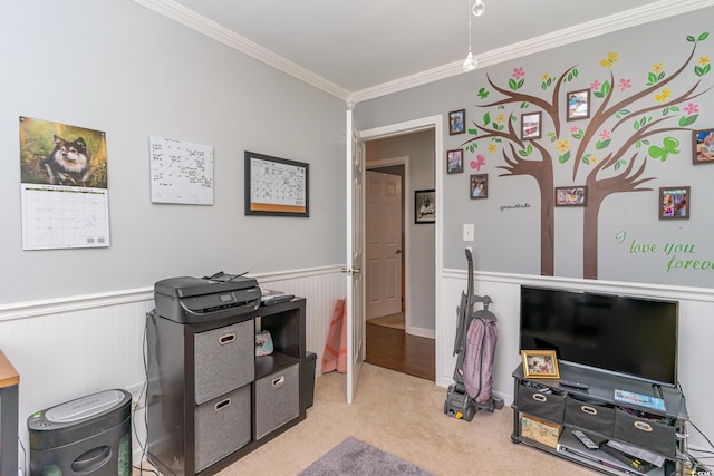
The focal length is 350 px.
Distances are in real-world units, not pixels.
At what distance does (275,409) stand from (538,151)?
236 cm

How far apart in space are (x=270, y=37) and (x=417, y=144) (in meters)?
2.30

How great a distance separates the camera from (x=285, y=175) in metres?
2.69

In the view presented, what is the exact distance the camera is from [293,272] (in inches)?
109

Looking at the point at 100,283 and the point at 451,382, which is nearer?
the point at 100,283

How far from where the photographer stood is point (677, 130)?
1.95m

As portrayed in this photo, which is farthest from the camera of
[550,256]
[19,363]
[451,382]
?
[451,382]

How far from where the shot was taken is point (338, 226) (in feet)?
10.6

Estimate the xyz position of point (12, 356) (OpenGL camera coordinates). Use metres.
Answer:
(-1.48, -0.51, -1.50)

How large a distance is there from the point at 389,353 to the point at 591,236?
2140mm

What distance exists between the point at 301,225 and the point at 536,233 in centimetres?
173

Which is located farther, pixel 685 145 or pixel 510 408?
pixel 510 408

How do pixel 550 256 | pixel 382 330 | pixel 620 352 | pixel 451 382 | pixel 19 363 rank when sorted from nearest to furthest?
pixel 19 363, pixel 620 352, pixel 550 256, pixel 451 382, pixel 382 330

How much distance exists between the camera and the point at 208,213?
2199mm

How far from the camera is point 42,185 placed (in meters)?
1.57

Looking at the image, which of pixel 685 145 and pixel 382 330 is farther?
pixel 382 330

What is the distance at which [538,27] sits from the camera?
2211 mm

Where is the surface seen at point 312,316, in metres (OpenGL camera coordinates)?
(-0.37, -0.66, -2.96)

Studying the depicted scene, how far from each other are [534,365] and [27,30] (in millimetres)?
3057

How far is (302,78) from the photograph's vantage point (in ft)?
9.24

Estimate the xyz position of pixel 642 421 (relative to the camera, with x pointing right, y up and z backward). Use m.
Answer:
(1.35, -0.87, -1.66)

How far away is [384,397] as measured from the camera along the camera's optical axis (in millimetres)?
2600

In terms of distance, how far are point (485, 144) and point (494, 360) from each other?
1.58m
